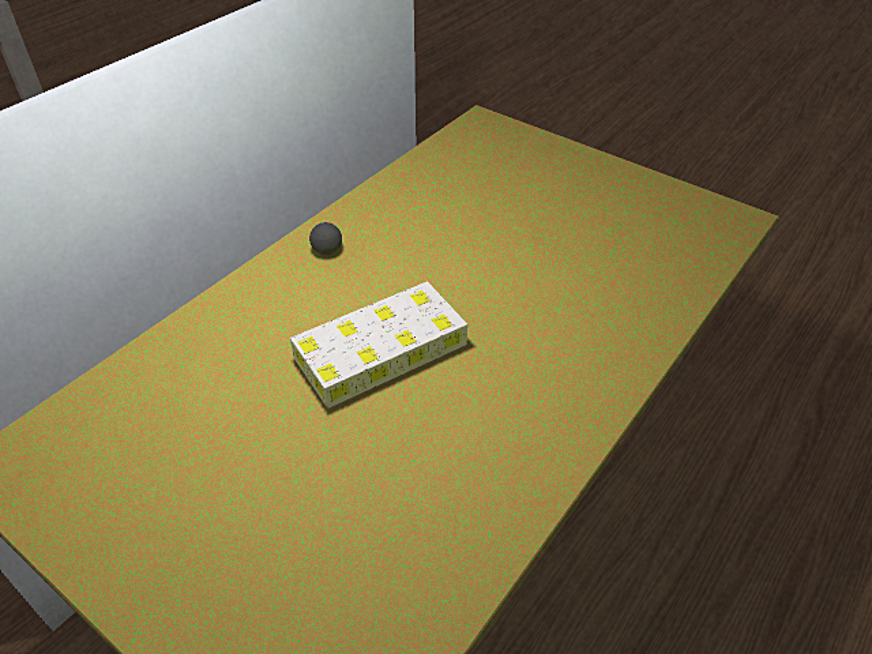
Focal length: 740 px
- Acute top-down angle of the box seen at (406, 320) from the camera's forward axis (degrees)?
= 58
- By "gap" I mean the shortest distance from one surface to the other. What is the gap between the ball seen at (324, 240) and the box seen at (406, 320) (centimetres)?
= 17.6
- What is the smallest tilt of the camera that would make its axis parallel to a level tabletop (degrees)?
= 45
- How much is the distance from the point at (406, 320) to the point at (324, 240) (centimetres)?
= 24.5
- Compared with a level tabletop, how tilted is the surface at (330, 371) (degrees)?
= 0
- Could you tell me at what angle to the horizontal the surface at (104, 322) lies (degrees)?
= 90
